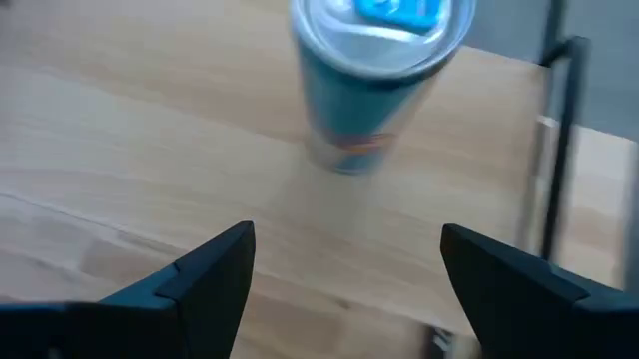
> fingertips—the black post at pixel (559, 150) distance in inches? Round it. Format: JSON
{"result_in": 6}
